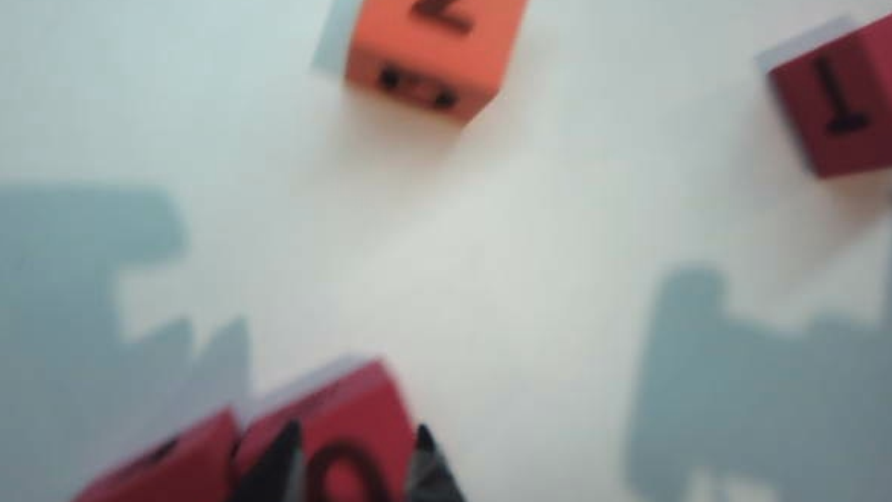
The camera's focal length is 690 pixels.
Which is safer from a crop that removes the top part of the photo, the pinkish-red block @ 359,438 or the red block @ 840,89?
the pinkish-red block
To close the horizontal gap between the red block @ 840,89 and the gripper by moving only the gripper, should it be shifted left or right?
right
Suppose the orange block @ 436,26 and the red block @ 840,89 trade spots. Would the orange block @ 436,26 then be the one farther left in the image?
no
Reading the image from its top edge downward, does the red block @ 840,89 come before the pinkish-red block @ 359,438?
yes
